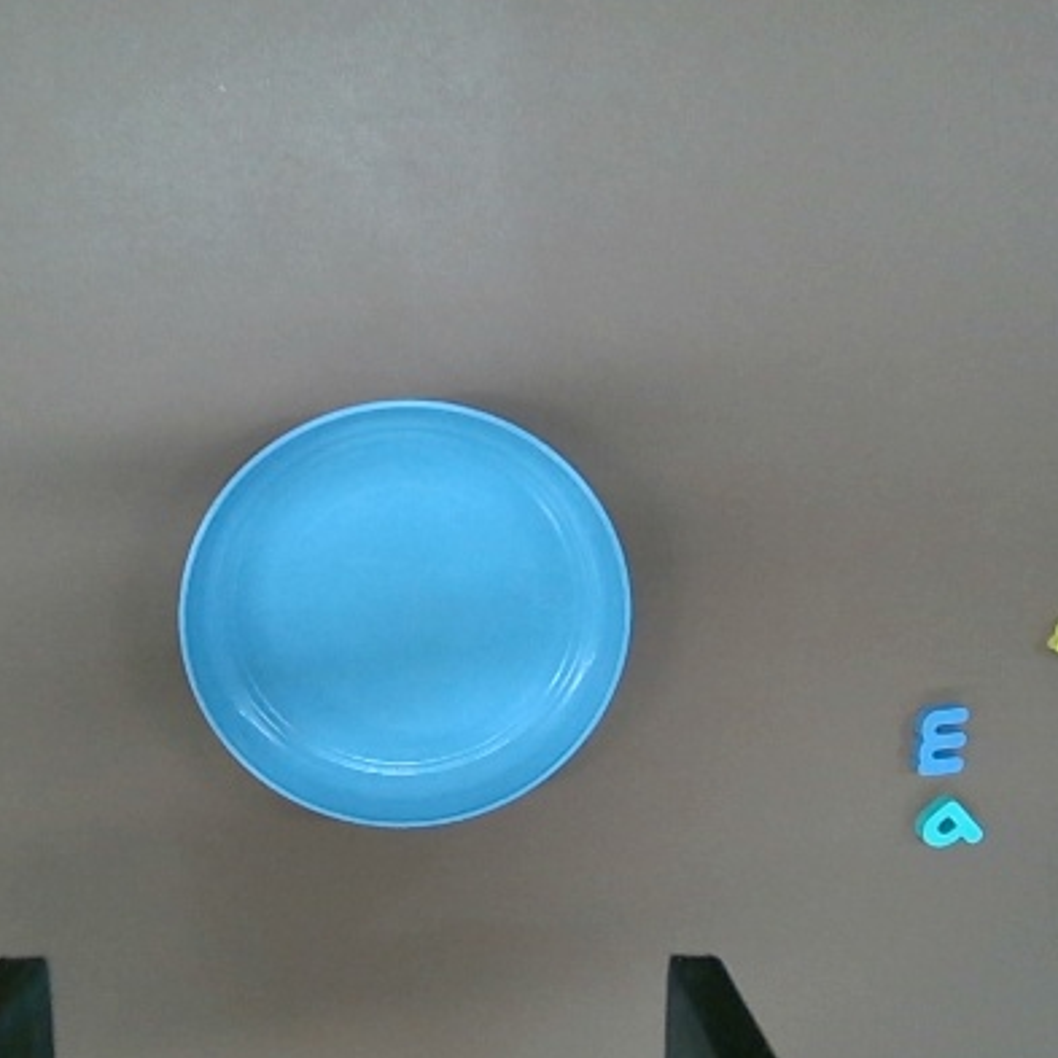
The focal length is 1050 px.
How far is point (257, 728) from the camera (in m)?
0.476
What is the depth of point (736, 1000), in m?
0.132
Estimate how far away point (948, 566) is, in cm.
49.9
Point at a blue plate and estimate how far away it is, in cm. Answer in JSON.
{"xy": [405, 588], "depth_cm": 47.3}
